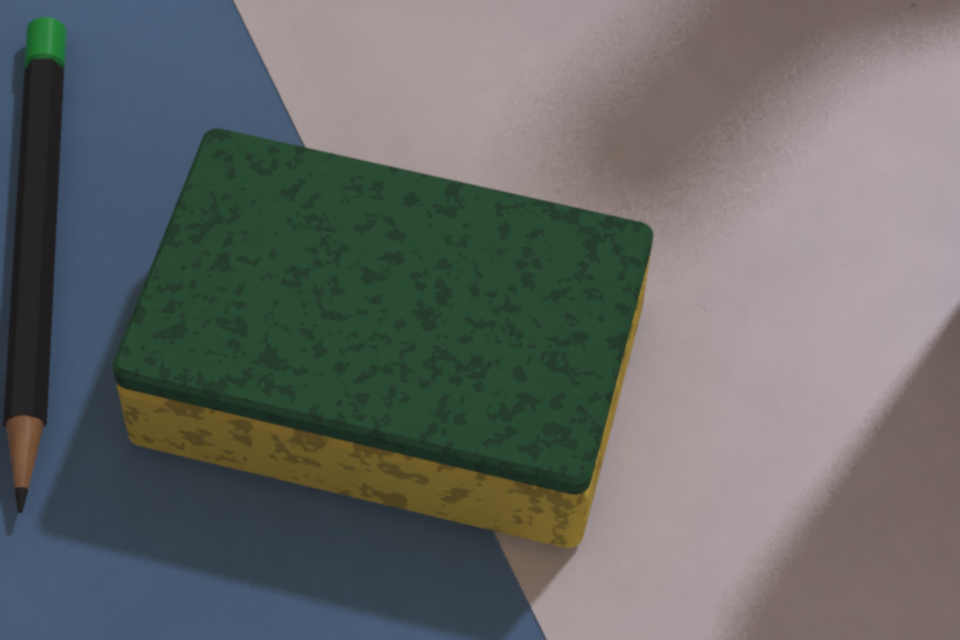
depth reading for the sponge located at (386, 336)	41 cm
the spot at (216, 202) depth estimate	43 cm
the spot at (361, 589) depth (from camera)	42 cm
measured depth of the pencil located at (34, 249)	44 cm
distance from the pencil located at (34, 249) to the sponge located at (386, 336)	8 cm
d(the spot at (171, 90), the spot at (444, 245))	9 cm
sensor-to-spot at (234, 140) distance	43 cm
